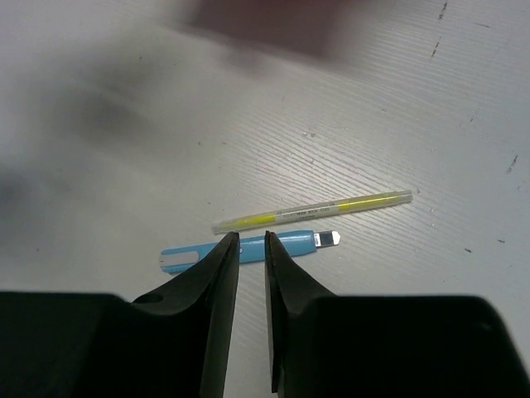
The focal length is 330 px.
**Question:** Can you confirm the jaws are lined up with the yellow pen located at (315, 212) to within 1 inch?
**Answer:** no

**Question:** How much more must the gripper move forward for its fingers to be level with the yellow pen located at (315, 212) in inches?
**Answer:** ~2.7 inches

